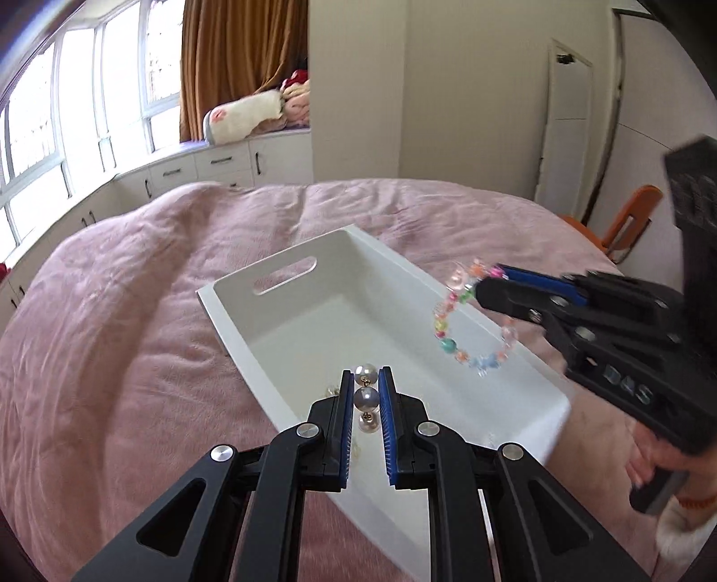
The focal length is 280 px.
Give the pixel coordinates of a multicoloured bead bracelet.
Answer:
(466,334)

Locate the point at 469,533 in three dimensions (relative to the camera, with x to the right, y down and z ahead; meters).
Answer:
(0.022, 0.045, 0.038)

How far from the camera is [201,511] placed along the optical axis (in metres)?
0.04

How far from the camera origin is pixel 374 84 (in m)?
0.83

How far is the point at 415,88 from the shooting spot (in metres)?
0.86

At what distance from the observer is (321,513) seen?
7.10 inches

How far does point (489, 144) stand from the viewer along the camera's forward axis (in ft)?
3.52

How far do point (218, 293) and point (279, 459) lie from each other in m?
0.21

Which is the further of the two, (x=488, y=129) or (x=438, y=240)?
(x=488, y=129)

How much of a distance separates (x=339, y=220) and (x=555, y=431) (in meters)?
0.48

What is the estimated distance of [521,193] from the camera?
1.27 m

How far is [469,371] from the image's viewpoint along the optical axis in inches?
9.63

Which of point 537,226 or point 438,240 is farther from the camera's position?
point 537,226

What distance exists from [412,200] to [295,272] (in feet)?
1.18

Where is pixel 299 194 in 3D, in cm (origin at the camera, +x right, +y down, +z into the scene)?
(-15.0, -27.7, 61.6)

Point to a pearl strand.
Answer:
(366, 397)

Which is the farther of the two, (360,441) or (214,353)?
(214,353)

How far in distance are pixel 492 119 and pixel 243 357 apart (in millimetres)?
1432

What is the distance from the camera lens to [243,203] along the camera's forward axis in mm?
566

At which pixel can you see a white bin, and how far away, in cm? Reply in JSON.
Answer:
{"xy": [314, 314], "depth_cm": 33.8}
